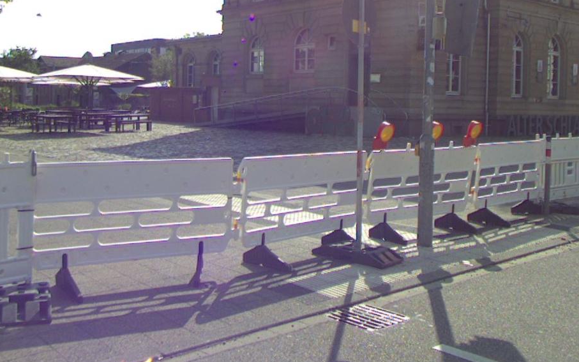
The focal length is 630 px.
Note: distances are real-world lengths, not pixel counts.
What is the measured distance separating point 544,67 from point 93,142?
802 inches

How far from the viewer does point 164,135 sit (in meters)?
25.0

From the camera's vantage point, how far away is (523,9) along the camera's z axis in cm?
2838

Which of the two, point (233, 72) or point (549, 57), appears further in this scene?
point (233, 72)

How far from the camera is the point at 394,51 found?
24.8 metres

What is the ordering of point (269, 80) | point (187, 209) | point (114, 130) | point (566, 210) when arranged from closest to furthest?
point (187, 209)
point (566, 210)
point (114, 130)
point (269, 80)

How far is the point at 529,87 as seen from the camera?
2951 centimetres

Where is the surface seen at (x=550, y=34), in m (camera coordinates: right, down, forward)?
(11.84, -6.51, 30.11)

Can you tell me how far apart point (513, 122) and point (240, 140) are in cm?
1234

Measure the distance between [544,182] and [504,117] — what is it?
19060 millimetres

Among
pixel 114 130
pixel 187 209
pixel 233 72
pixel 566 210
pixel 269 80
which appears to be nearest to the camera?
pixel 187 209

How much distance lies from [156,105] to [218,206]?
102 ft

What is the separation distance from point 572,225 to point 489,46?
2061 cm

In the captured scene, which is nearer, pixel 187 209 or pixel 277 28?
pixel 187 209

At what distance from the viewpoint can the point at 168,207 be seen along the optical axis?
890cm

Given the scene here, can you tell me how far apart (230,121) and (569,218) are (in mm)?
22312

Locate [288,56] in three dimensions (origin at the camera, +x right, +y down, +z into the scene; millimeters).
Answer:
(-46, -5570, 29326)

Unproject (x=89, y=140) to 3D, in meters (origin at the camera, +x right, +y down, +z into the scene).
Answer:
(-7.33, -1.40, 22.44)

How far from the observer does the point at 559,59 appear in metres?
32.0

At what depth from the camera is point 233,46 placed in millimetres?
32251

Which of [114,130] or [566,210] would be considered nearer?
[566,210]

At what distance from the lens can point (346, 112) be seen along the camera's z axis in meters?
24.7

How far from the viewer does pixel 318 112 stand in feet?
84.6
